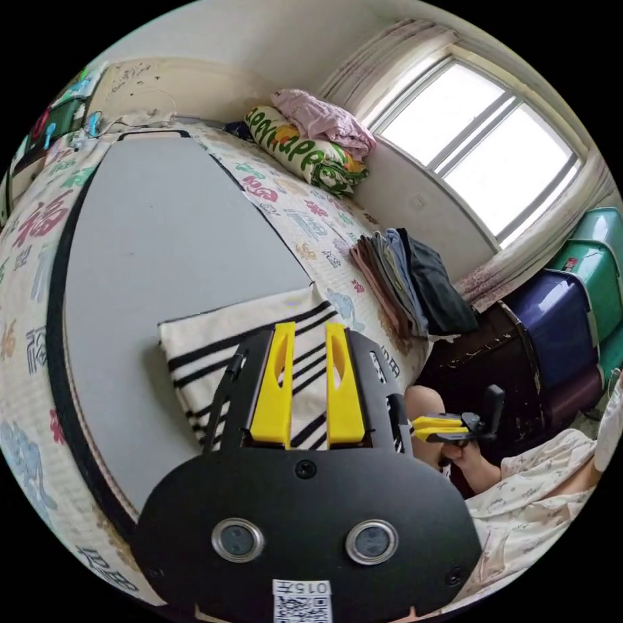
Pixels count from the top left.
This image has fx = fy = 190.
**Does the spot at [233, 297] fall at a range of less than 0.6 metres from the camera?**
yes

**The spot at [229, 269] — depth?**
0.338 metres

**Check the photo: how much farther is the spot at [416, 186] than the spot at [358, 438]?**
1.067 metres

**Is the spot at [375, 423] less than 0.02 metres out from the lens?**
no

**I want to know how far the spot at [371, 397] is from the camera.**
0.072 metres

**Depth reading at the spot at [365, 421]?**
0.063 metres

